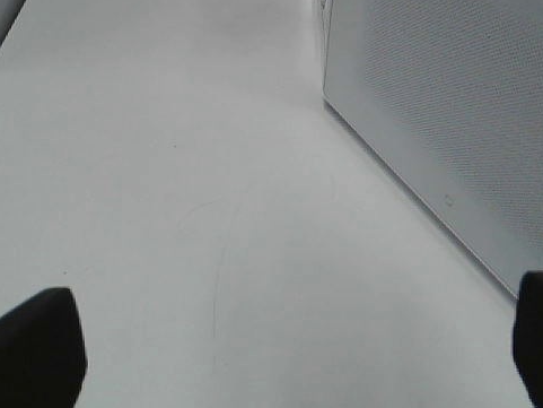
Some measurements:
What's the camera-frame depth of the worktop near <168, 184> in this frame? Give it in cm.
47.6

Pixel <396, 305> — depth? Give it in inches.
15.8

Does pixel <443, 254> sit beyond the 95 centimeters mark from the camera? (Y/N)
N

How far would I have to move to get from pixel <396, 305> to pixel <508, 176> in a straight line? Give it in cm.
12.0

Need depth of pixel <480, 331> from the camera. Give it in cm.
38.7

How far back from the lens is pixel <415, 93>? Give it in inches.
16.1

